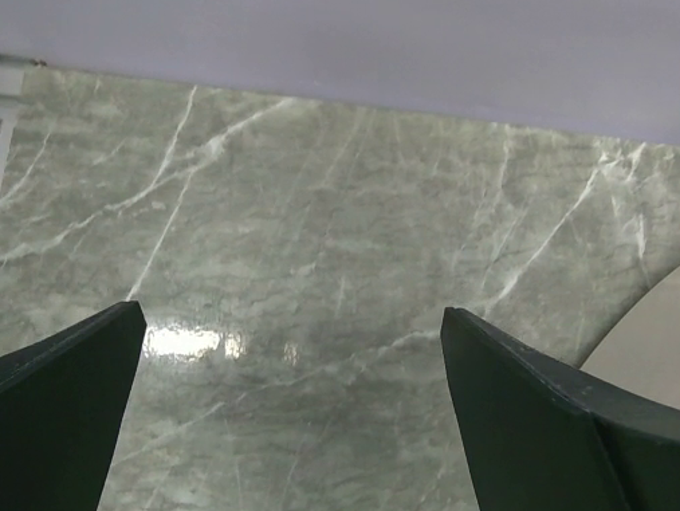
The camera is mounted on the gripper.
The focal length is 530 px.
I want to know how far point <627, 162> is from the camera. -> 0.398 m
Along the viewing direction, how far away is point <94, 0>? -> 0.293 m
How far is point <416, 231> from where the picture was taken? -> 0.364 m
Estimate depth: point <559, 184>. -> 0.387 m
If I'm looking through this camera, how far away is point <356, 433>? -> 0.336 m
